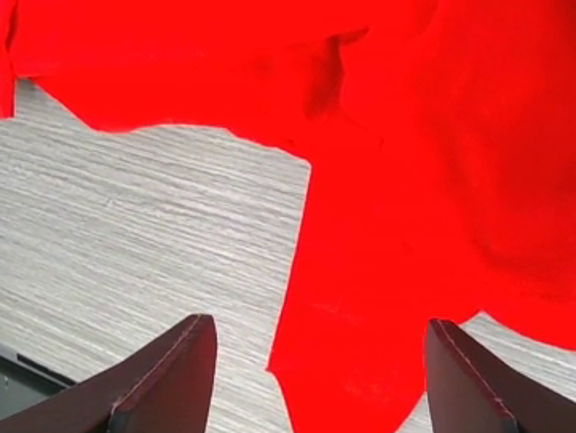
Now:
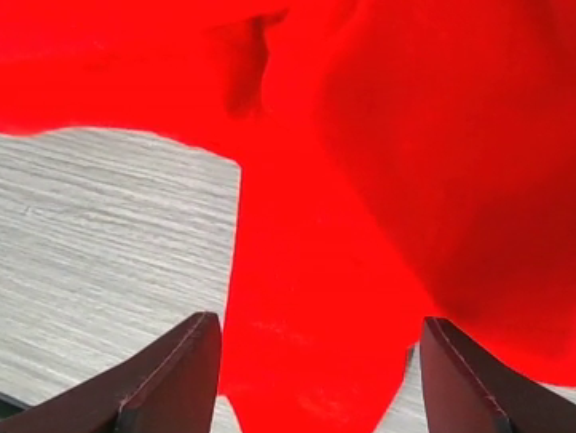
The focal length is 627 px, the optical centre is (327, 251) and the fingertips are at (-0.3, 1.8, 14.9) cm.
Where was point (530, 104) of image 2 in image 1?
[567, 113]
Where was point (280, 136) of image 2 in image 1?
[349, 137]
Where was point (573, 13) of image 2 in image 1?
out of view
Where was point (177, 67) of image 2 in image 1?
[264, 75]
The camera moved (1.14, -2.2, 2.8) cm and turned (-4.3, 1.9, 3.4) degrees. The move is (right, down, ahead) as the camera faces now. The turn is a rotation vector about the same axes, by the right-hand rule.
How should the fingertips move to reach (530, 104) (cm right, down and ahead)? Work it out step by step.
Same point in image 1: (567, 113)
Lens distortion: small
With the camera's turn undone = (567, 113) rotated by (4.3, -1.9, -3.4) degrees = (538, 51)
Disparity in y = 51 − 104 = -53 px
Pixels from centre = 51 − 251 = -200 px
Depth = (focal length × move down − pixels from centre × move ahead) ÷ disparity = (627 × (-2.2) − (-200) × 2.8) ÷ (-53) = (-1379.4 − (-560)) ÷ (-53) = -819.4 ÷ (-53) = 15.5 cm
Right of the camera = (x − centre x) × depth ÷ focal length = (530 − 327) × 15.5 ÷ 627 = 5.0 cm
Down from the camera = (y − centre y) × depth ÷ focal length = (104 − 251) × 15.5 ÷ 627 = -3.6 cm
From the fingertips = (right, down, depth) − fingertips = (5.0, -3.6, 15.5) − (-0.3, 1.8, 14.9) = (5.3, -5.4, 0.6) cm
Would the fingertips close on that exact spot? no
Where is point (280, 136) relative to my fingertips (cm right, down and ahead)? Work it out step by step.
Same point in image 1: (349, 137)
Lens distortion: small
With the camera's turn undone = (349, 137) rotated by (4.3, -1.9, -3.4) degrees = (320, 87)
Disparity in y = 87 − 136 = -49 px
Pixels from centre = 87 − 251 = -164 px
Depth = (focal length × move down − pixels from centre × move ahead) ÷ disparity = (627 × (-2.2) − (-164) × 2.8) ÷ (-49) = (-1379.4 − (-459.2)) ÷ (-49) = -920.2 ÷ (-49) = 18.8 cm
Right of the camera = (x − centre x) × depth ÷ focal length = (280 − 327) × 18.8 ÷ 627 = -1.4 cm
Down from the camera = (y − centre y) × depth ÷ focal length = (136 − 251) × 18.8 ÷ 627 = -3.4 cm
From the fingertips = (right, down, depth) − fingertips = (-1.4, -3.4, 18.8) − (-0.3, 1.8, 14.9) = (-1.1, -5.2, 3.9) cm
Would the fingertips close on that exact spot? no
